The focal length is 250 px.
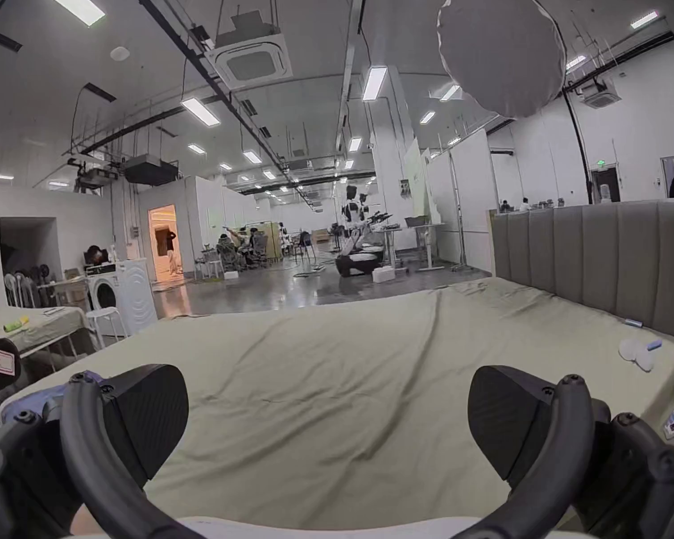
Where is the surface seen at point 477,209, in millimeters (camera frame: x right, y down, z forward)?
(1831, -741, 2906)

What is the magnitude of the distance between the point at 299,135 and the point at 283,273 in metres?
6.013

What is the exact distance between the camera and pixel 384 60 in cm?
522.7

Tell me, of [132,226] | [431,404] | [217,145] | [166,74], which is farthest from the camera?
[217,145]

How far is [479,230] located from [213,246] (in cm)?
710.0

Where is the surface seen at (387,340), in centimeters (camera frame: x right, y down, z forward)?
(16.1, 22.9, 78.5)

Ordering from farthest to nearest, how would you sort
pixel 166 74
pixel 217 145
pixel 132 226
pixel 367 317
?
pixel 217 145 → pixel 132 226 → pixel 166 74 → pixel 367 317

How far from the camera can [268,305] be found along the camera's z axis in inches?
129.80

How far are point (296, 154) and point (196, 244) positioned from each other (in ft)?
16.274

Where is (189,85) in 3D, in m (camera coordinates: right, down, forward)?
(-3.663, -4.540, 4.471)

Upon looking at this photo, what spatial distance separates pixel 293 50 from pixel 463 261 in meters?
5.958

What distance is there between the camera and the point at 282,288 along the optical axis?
4219mm

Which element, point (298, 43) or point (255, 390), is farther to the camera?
point (298, 43)

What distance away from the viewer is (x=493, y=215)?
4.024 ft

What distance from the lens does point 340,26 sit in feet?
12.402

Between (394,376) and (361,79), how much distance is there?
783.7 centimetres

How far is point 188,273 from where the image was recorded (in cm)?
689.5

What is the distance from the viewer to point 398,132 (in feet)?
19.602

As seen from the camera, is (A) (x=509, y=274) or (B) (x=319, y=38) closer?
(A) (x=509, y=274)

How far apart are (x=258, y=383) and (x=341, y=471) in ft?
1.165

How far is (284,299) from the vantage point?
3511 millimetres

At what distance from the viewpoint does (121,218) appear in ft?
18.884

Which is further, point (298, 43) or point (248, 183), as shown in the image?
point (248, 183)
